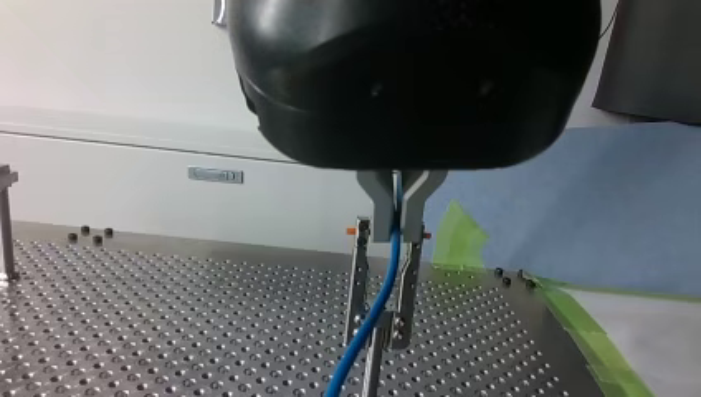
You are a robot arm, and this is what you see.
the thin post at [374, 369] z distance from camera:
25cm.
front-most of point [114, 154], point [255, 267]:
Point [255, 267].
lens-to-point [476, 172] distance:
100cm.
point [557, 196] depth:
94cm.
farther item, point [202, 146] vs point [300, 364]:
Point [202, 146].
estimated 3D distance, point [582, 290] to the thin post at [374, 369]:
49cm.
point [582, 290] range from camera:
65cm.
